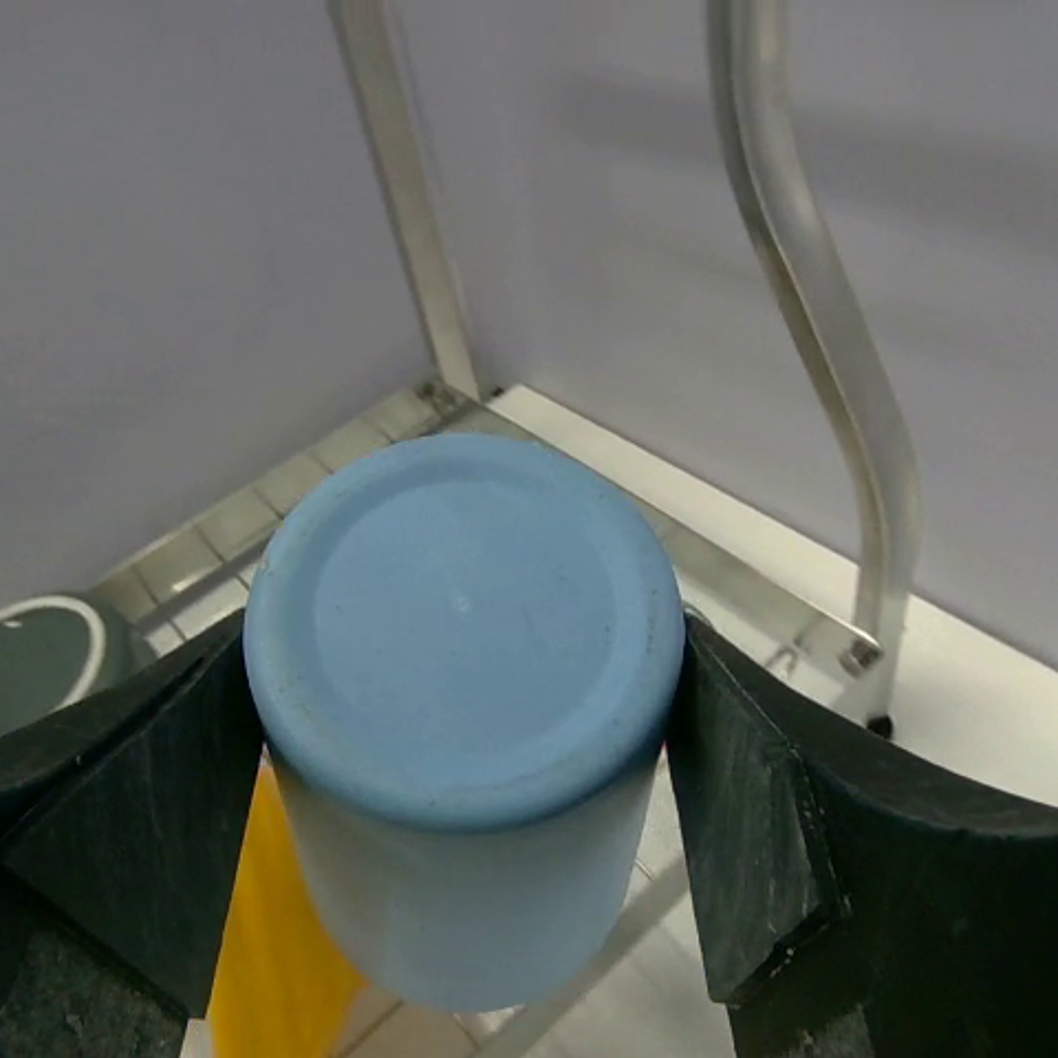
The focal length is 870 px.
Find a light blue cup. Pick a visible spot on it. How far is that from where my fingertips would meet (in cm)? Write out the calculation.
Where the fingertips would meet: at (465, 632), depth: about 14.9 cm
Light blue cup: at (466, 622), depth: about 11.6 cm
Ahead = object depth - fingertip depth = 11.6 - 14.9 = -3.3 cm
Right of the fingertips: about 0.1 cm
Down from the fingertips: about -0.5 cm
Total distance = sqrt(ahead^2 + right^2 + down^2) = sqrt((-3.3)^2 + 0.1^2 + (-0.5)^2) = 3.3 cm
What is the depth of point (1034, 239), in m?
0.278
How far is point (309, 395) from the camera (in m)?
0.541
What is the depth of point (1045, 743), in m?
0.346
